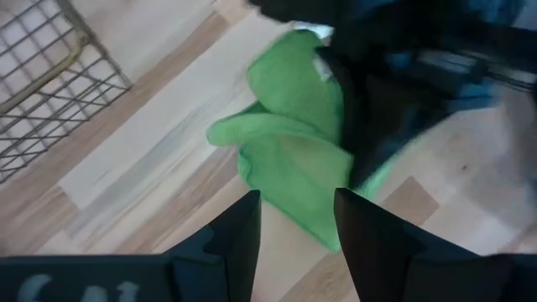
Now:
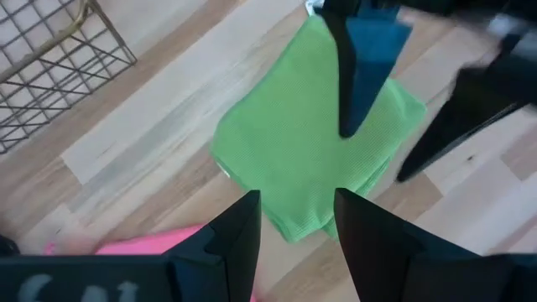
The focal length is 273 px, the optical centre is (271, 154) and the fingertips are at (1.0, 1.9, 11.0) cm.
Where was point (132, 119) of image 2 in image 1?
[129, 143]
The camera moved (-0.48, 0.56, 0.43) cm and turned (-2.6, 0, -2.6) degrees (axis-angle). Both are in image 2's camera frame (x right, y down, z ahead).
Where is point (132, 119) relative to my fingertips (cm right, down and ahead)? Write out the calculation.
In image 1: (129, 143)
Lens distortion: small
With the camera's turn undone = (129, 143) rotated by (2.6, 0, 2.6) degrees = (129, 124)
Parallax in y = 124 - 119 = 5 px, too small to triangulate
Depth by eye ≈ 30.3 cm
Right of the camera = (x - centre x) · depth / focal length = (132 - 271) · 30.3 / 273 = -15.4 cm
Down from the camera = (y - centre y) · depth / focal length = (119 - 154) · 30.3 / 273 = -3.9 cm
From the fingertips = (right, down, depth) - fingertips = (-15.4, -3.9, 30.3) - (1.0, 1.9, 11.0) = (-16.4, -5.8, 19.3) cm
If I closed now, would that point be between the fingertips? no
